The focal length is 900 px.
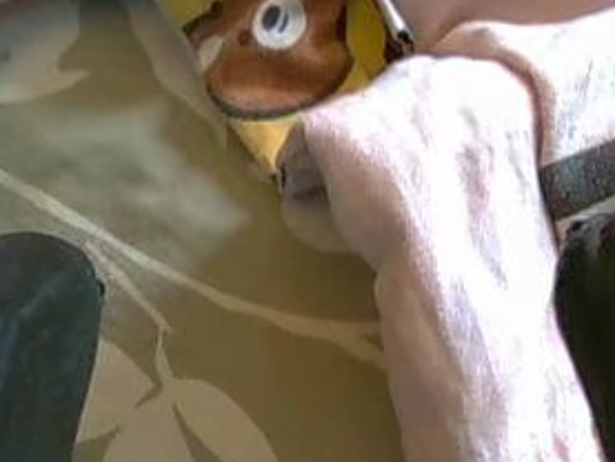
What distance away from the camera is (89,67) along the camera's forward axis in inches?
8.60

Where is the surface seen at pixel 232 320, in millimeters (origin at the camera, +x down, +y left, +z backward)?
(21, 17, -202)

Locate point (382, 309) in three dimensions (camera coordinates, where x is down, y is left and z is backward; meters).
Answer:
(0.014, -0.014, -0.160)

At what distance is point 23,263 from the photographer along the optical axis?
0.083 metres

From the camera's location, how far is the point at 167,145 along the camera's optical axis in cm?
21.2

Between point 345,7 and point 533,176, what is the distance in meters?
0.062

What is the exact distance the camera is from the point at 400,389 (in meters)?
0.161

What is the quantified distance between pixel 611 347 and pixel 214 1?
13.8cm

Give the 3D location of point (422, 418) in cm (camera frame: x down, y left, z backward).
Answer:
(3.4, -2.1, -15.9)

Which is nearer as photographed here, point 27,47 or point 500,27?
point 500,27

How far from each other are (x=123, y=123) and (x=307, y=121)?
0.072m

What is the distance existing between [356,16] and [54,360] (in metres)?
0.139

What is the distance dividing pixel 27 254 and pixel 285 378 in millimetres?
116

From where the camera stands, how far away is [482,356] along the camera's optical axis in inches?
6.14

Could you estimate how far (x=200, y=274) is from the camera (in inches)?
8.08

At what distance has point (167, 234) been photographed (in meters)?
0.209

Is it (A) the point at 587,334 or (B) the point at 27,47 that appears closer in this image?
(A) the point at 587,334

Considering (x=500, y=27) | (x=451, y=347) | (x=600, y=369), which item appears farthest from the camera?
(x=500, y=27)

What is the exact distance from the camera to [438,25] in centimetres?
19.3

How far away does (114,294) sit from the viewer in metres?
0.212

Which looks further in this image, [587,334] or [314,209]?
[314,209]

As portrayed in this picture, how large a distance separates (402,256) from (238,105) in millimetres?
65

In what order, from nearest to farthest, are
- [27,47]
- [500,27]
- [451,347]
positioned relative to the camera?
[451,347], [500,27], [27,47]
